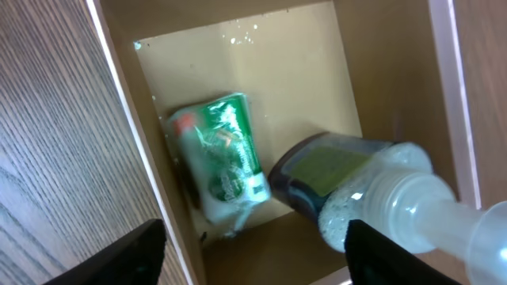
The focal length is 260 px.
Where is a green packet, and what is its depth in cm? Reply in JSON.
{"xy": [208, 126], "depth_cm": 19.3}
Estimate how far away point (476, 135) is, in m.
0.302
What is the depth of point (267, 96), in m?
0.232
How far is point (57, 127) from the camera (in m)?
0.194
